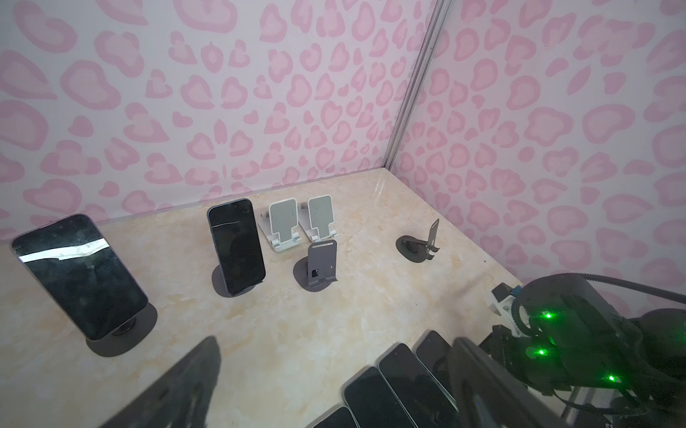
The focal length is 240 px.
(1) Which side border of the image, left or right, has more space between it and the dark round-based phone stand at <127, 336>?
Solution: right
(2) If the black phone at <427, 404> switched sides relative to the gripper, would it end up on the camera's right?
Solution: no
